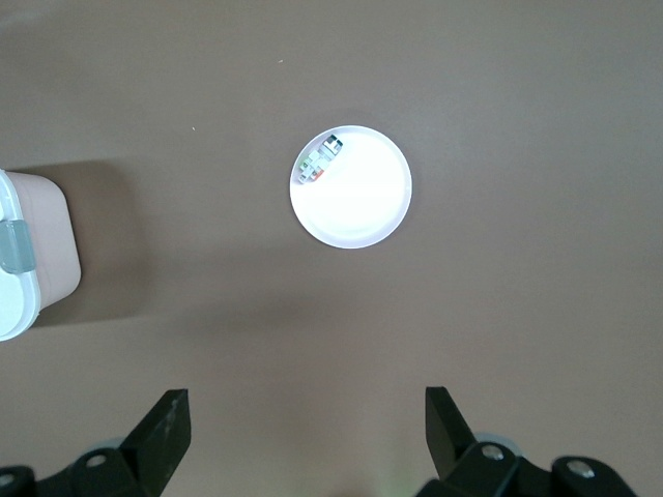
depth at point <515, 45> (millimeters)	586
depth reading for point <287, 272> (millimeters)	646
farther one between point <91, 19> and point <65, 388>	point <65, 388>
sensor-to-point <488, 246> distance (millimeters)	634
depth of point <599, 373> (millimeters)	663
